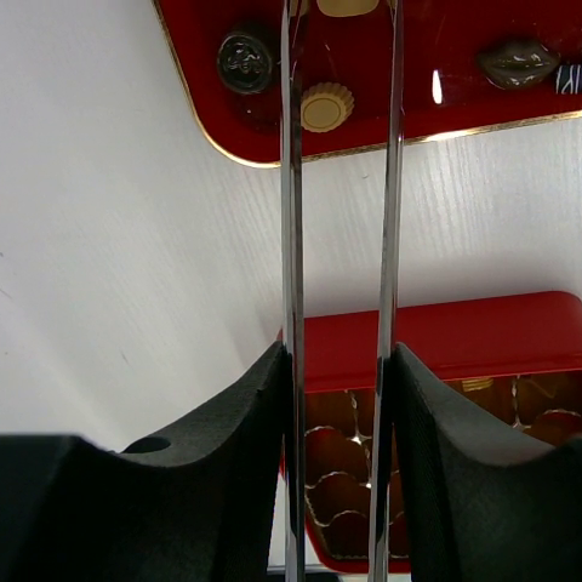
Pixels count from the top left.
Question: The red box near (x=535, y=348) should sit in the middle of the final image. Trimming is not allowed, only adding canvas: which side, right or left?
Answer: right

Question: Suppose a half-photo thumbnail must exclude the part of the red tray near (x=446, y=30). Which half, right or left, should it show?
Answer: left

